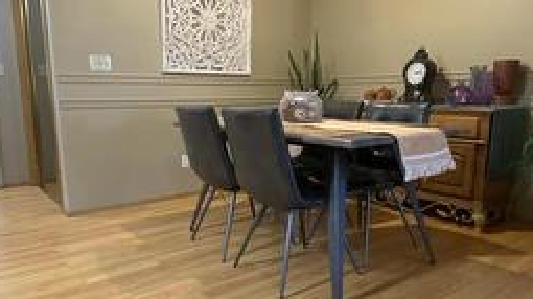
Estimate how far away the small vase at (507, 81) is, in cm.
287.9
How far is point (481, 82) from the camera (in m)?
3.016
